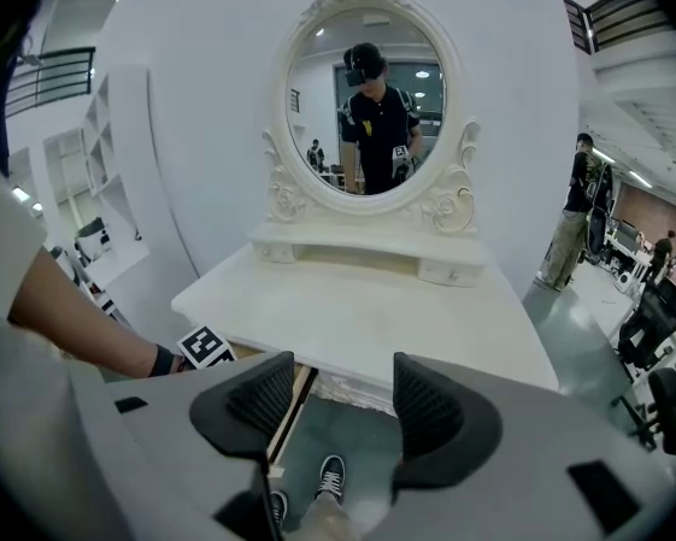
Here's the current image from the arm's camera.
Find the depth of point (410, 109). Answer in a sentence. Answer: Point (410, 109) appears at a camera distance of 361mm.
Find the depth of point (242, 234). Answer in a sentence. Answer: Point (242, 234) appears at a camera distance of 798mm.
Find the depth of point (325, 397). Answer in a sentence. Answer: Point (325, 397) appears at a camera distance of 440mm.
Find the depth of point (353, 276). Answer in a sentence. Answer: Point (353, 276) appears at a camera distance of 523mm.
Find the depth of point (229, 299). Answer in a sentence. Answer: Point (229, 299) appears at a camera distance of 475mm.
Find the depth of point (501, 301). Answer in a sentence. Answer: Point (501, 301) appears at a camera distance of 383mm.
